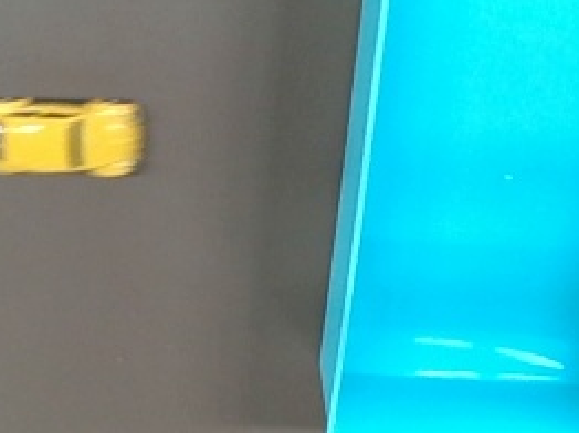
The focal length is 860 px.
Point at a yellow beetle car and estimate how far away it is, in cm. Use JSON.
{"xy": [93, 138], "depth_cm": 54.0}
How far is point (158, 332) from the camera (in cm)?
60.6
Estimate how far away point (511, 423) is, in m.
0.568
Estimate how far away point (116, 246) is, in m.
0.586
